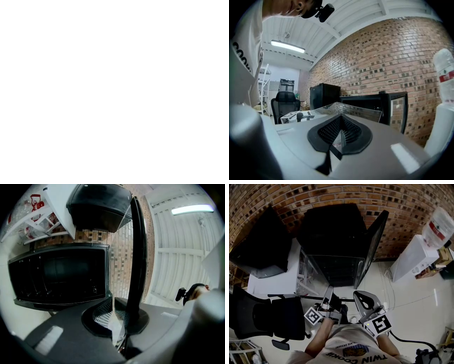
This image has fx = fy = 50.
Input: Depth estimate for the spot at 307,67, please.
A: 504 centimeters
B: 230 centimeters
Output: B
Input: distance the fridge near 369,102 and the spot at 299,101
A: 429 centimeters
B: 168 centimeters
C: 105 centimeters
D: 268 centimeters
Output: C
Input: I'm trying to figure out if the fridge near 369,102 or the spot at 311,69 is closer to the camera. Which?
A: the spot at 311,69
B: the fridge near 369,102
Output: B
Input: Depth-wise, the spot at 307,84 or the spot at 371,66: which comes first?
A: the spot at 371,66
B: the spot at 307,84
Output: A
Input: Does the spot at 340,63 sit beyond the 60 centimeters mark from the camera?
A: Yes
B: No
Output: A
